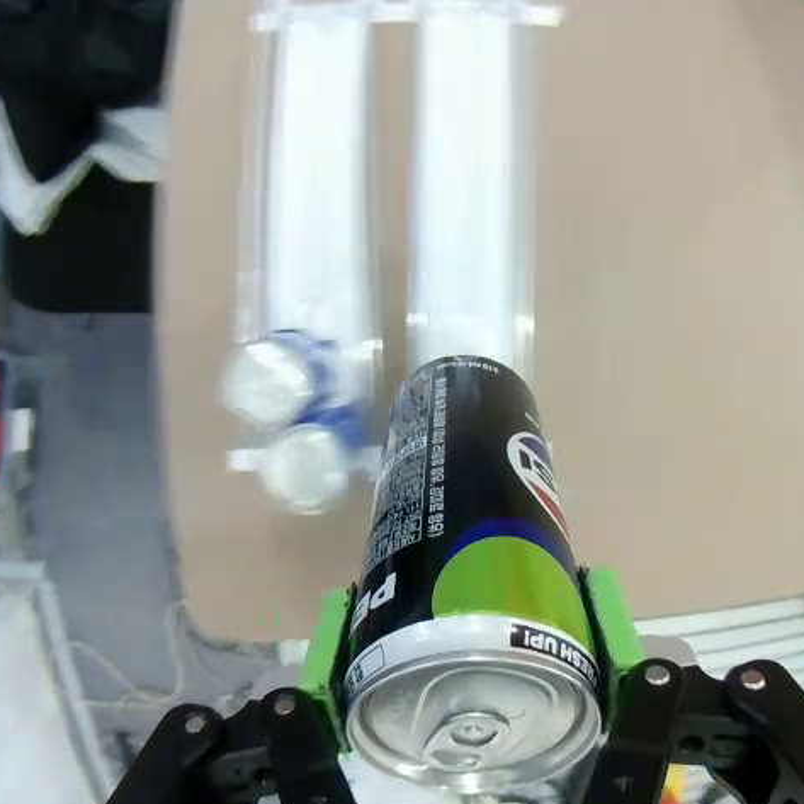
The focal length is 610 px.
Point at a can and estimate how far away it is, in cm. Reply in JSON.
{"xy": [471, 679], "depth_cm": 10.3}
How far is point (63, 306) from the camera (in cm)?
91.3
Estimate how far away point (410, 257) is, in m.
0.449
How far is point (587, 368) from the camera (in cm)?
47.6
